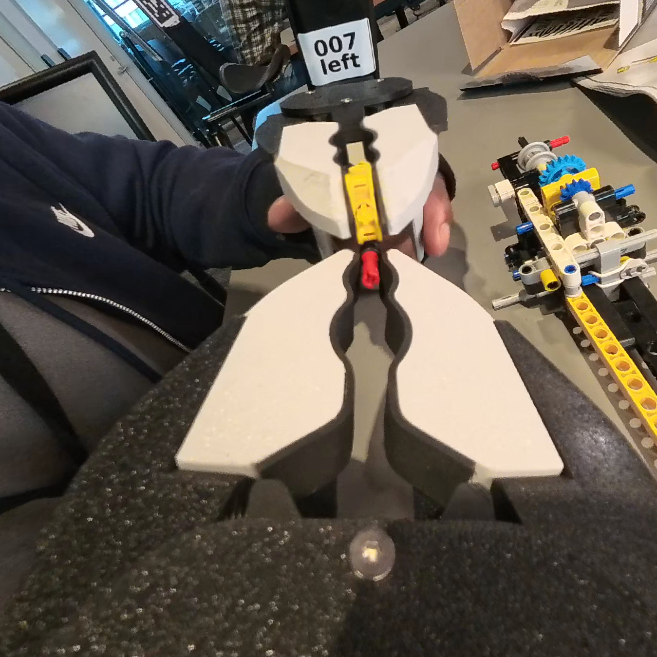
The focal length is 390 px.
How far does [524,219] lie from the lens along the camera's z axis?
0.695ft

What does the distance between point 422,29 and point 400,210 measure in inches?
25.63

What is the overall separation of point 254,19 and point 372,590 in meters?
2.352

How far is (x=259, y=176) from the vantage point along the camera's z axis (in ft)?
0.967

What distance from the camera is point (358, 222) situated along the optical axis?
12.1 centimetres

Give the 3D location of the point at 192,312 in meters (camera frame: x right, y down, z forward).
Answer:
(-0.109, -0.019, 0.345)

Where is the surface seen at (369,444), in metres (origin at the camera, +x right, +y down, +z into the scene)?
(0.024, 0.056, 0.208)

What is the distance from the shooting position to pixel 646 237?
5.86 inches

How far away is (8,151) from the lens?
11.30 inches

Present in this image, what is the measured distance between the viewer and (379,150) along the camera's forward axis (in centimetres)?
13.7

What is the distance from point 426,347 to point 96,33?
4.515 meters

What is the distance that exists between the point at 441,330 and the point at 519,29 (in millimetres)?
487

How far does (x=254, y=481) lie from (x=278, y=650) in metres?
0.023

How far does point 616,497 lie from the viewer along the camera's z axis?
6.0 centimetres

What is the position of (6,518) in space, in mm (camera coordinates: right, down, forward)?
(-133, 77, 196)

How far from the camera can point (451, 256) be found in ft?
0.829

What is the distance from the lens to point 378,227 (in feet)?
0.405

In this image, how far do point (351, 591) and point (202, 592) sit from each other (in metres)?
0.017
